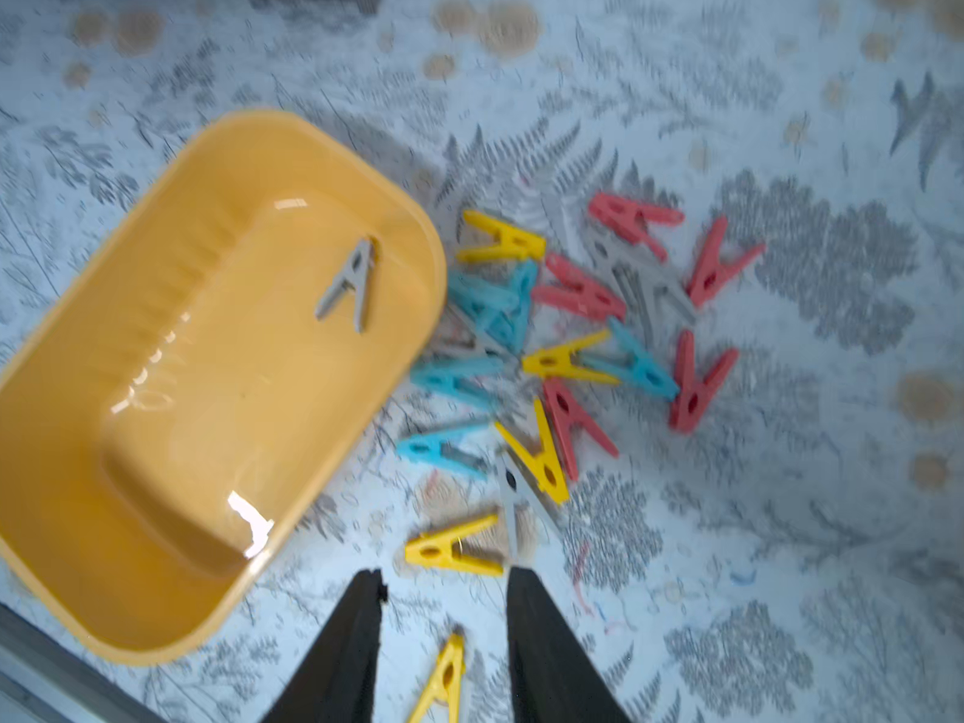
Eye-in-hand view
Quick check: is the gripper on the right side of the grey clothespin near [353, 273]? (Y/N)
Answer: Y
Taking the yellow clothespin near [519, 245] as the fixed target, in which direction, right or left, must the shallow yellow-orange plastic tray near [175, 412] travel within the frame?
Answer: right
Gripper should avoid the yellow clothespin near [519, 245]. Up or down in the image?
Answer: down
Relative to where the shallow yellow-orange plastic tray near [175, 412] is in the frame, is the grey clothespin near [353, 273] up or down?
Answer: up
